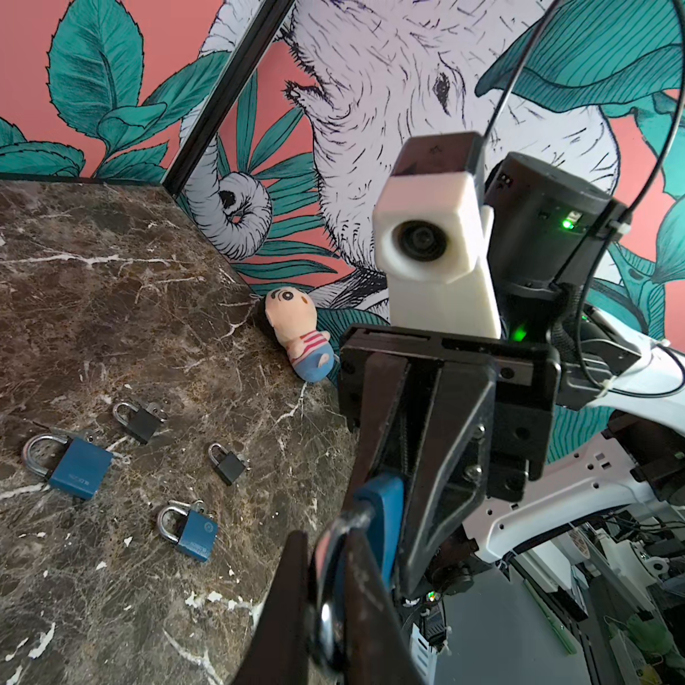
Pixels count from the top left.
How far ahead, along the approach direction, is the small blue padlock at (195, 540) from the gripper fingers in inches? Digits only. 7.8
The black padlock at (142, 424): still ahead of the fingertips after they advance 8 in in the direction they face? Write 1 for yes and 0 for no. 1
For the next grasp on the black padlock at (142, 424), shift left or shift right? left
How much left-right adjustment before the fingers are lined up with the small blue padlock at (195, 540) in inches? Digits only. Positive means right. -4.9
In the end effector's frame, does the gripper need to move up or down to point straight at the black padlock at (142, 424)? down
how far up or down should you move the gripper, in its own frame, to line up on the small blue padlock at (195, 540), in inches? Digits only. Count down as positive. 10.4
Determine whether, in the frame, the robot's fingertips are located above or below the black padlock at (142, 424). below
